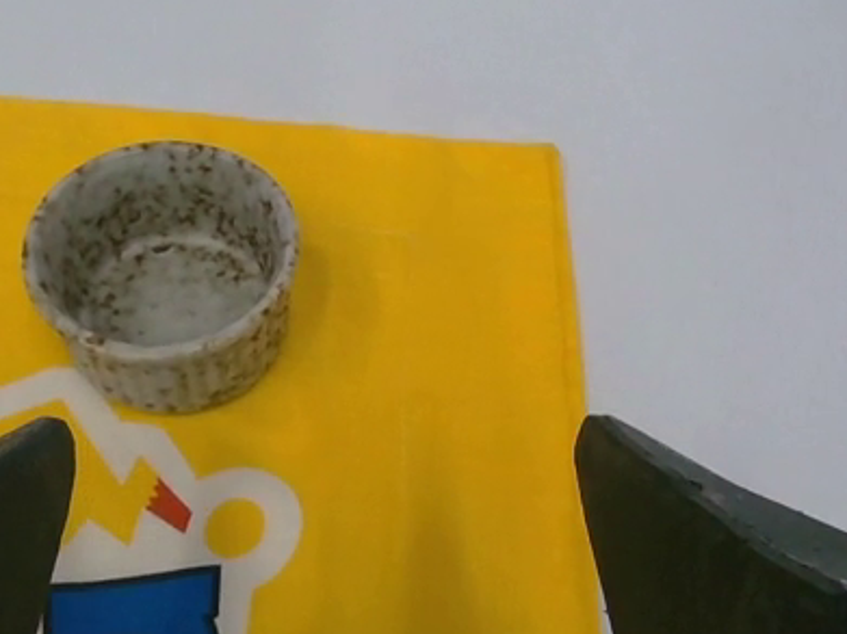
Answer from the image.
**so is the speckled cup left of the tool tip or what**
Yes.

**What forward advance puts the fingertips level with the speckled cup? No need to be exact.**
107 millimetres.

